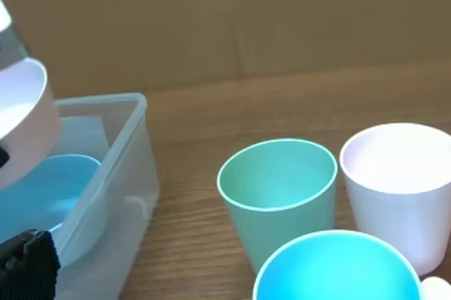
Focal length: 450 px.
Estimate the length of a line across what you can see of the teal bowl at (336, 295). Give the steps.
True span ≈ 7.6 cm
Edges: (255, 286), (419, 286)
Span in the image = 419 − 255 = 164 px
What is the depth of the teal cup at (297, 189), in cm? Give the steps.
True span ≈ 7.5 cm
Edges: (232, 218), (335, 173)
Span in the image = √((335 − 232)² + (218 − 173)²) = 112 px
Distance from the camera = focal length × true span / span in the image = 450 × 7.5 / 112 = 30.1 cm
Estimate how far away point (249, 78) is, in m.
0.638
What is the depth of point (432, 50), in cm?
59.6
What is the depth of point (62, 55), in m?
0.649
